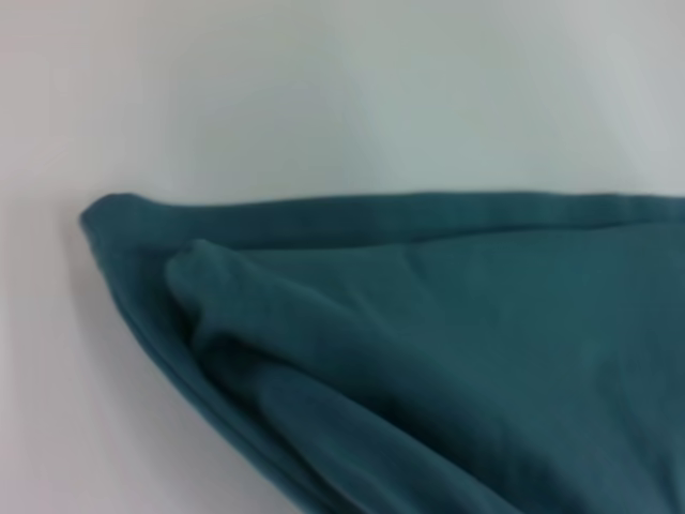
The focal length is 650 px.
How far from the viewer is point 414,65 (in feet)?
1.20

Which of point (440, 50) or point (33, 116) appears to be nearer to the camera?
point (33, 116)

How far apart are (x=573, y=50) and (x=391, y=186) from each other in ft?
0.68

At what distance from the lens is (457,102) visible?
0.37 m

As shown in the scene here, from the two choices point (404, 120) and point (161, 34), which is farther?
point (404, 120)

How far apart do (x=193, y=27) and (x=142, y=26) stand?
23mm

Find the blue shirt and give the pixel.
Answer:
(429, 353)

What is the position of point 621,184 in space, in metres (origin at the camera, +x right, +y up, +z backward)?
(0.183, 0.049, -0.421)

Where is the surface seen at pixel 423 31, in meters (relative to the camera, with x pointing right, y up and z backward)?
(0.050, 0.132, -0.377)

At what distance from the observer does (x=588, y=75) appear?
0.44 m

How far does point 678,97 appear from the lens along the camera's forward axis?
0.50m

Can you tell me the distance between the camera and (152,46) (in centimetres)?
28.6

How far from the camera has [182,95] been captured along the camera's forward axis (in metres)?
0.29

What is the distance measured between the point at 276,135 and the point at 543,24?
0.775ft

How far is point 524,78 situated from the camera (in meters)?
0.41

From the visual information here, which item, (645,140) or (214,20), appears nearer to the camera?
(214,20)

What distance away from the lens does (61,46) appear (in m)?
0.27

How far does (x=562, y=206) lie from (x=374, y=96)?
0.13 metres
